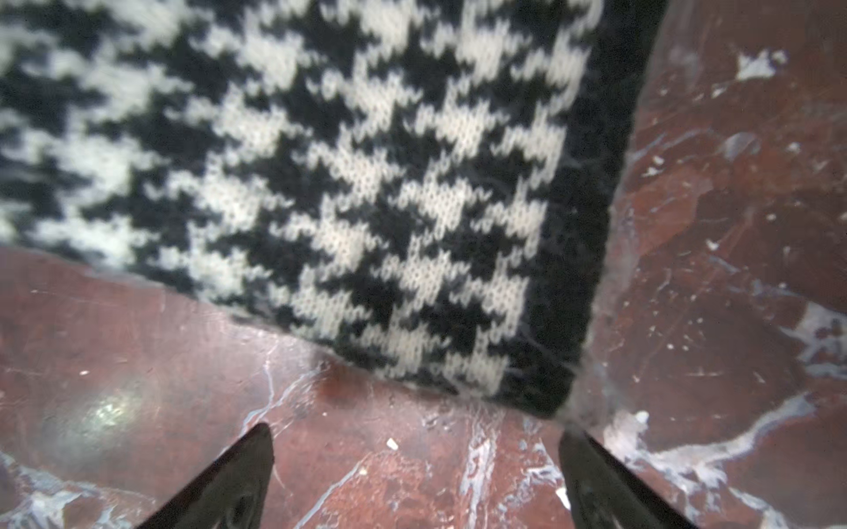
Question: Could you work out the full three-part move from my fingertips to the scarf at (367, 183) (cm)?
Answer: 1.5 cm left, 6.9 cm up and 2.9 cm forward, gripper frame.

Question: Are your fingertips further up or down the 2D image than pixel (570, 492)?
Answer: The fingertips are further up in the 2D image.

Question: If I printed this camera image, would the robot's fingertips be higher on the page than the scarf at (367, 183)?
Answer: No.

